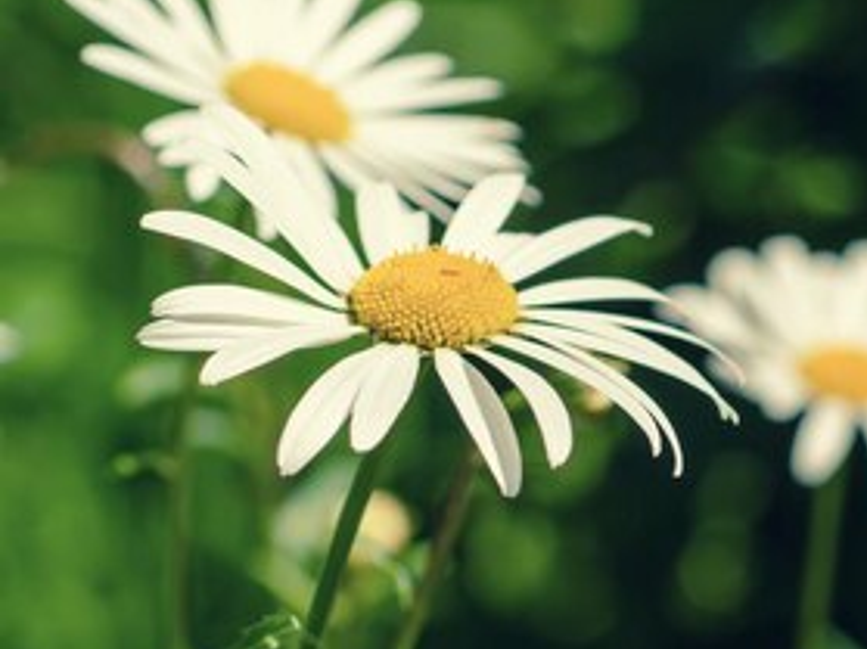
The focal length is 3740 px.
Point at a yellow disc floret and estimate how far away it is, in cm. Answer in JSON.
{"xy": [433, 299], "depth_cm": 34.5}
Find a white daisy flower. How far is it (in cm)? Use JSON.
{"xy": [414, 315], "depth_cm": 34.4}
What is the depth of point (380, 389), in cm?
33.5
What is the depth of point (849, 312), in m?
0.483
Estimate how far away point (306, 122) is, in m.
0.408
